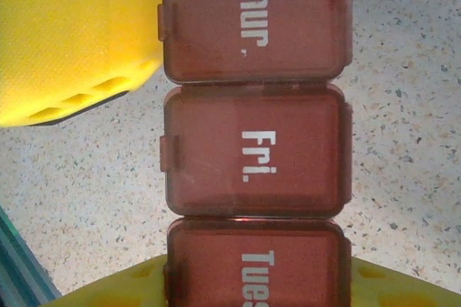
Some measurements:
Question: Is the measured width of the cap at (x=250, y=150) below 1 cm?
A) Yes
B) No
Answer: B

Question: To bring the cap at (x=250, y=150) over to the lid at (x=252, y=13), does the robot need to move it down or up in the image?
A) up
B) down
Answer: A

